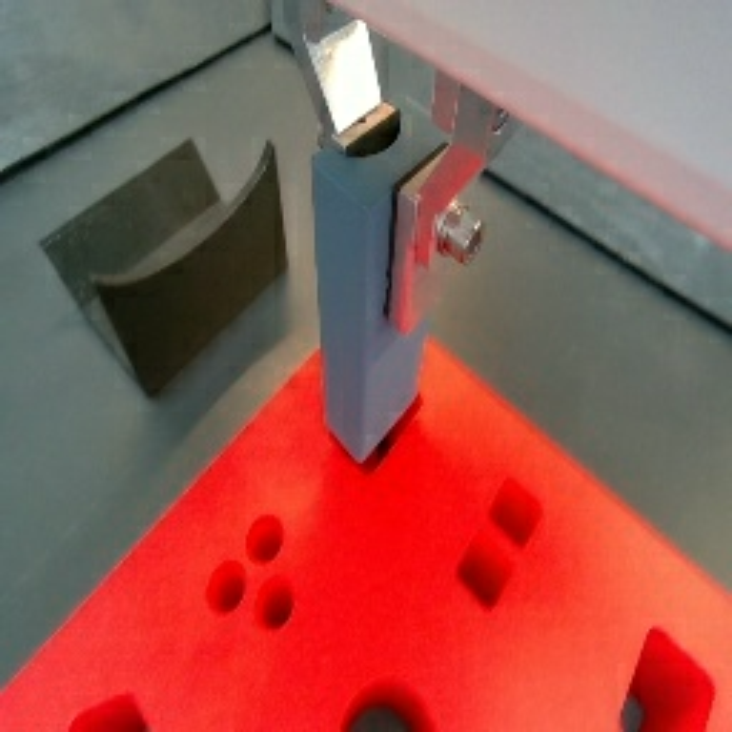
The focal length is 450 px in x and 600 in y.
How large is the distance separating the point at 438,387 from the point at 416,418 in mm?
18

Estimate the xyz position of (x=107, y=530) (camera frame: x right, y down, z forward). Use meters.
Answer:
(-0.133, 0.064, 0.235)

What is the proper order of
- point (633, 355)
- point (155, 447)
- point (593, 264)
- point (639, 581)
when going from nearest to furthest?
1. point (639, 581)
2. point (155, 447)
3. point (633, 355)
4. point (593, 264)

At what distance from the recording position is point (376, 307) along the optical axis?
5.42 inches

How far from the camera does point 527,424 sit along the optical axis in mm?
210

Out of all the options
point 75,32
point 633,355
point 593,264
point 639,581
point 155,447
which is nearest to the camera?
point 639,581

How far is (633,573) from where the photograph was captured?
17.8cm

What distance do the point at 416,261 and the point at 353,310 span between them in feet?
0.085

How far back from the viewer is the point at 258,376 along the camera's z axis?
28.2 cm

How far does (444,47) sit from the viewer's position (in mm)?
69

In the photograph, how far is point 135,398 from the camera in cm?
27.3

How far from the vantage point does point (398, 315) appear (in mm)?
139

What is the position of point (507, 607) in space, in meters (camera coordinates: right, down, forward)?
(0.058, 0.069, 0.172)

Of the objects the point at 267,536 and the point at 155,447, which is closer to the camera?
the point at 267,536

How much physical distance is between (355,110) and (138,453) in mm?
203

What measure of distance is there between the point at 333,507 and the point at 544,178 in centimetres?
27.5

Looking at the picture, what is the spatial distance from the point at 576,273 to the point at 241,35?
1.275ft

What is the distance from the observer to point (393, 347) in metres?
0.162

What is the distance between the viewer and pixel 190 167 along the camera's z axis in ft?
1.088

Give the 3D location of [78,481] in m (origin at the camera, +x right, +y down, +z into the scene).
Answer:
(-0.156, 0.047, 0.248)

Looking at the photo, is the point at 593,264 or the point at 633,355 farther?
the point at 593,264

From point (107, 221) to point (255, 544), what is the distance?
214 mm

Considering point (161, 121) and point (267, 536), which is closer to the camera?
point (267, 536)
